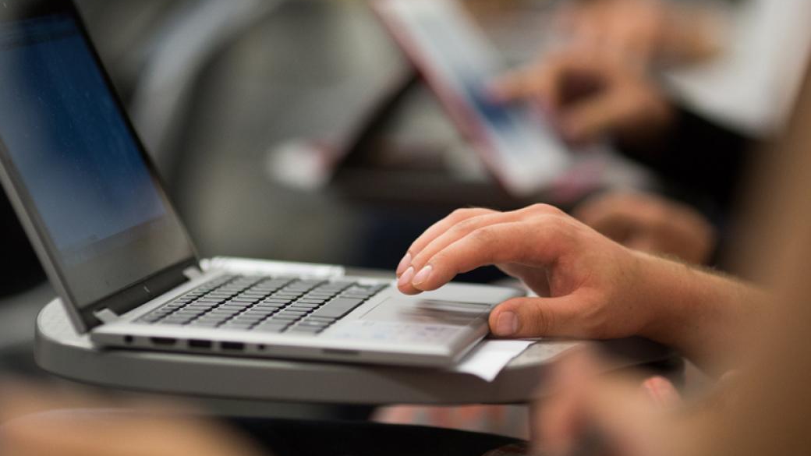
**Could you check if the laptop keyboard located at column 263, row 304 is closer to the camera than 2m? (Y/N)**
Y.

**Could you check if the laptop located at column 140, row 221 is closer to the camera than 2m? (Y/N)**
Y.

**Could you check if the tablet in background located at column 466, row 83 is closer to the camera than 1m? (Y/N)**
N.

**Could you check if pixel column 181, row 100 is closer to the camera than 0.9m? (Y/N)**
N.

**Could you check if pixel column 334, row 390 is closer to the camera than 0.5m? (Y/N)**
N.

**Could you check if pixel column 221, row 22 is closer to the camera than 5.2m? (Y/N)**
Y.

